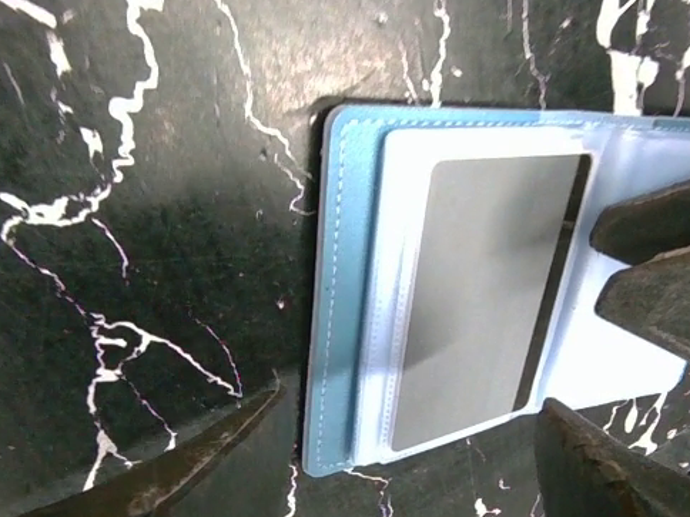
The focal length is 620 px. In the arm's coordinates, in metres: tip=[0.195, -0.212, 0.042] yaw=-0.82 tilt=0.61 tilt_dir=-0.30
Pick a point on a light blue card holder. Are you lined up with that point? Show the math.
Light blue card holder: pixel (392, 144)
Where the gripper would land if lowered straight down: (372, 362)
Offset right in the picture ≈ 0.008 m
Offset up in the picture ≈ 0.055 m
Picture right, in the arm's axes = (cos(yaw), sin(yaw)) = (cos(-0.82), sin(-0.82)) = (0.682, -0.731)
Picture up, in the arm's axes = (-sin(yaw), cos(yaw)) = (0.731, 0.682)
Move = offset right × picture right + offset up × picture up = 0.008 × (0.682, -0.731) + 0.055 × (0.731, 0.682) = (0.046, 0.032) m
Goal = tip + move = (0.195, -0.212) + (0.046, 0.032) = (0.241, -0.180) m
Distance to move = √(0.046² + 0.032²) = 0.056 m
Lined up (within 0.02 m)? 0.056 ≥ 0.02, so no
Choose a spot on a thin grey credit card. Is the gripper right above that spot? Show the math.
Thin grey credit card: pixel (502, 207)
Where the gripper would land if lowered straight down: (372, 362)
Offset right in the picture ≈ 0.038 m
Offset up in the picture ≈ 0.036 m
Picture right, in the arm's axes = (cos(yaw), sin(yaw)) = (cos(-0.82), sin(-0.82)) = (0.682, -0.731)
Picture up, in the arm's axes = (-sin(yaw), cos(yaw)) = (0.731, 0.682)
Move = offset right × picture right + offset up × picture up = 0.038 × (0.682, -0.731) + 0.036 × (0.731, 0.682) = (0.052, -0.003) m
Goal = tip + move = (0.195, -0.212) + (0.052, -0.003) = (0.247, -0.215) m
Distance to move = √(0.052² + (-0.003)²) = 0.052 m
Lined up (within 0.02 m)? 0.052 ≥ 0.02, so no
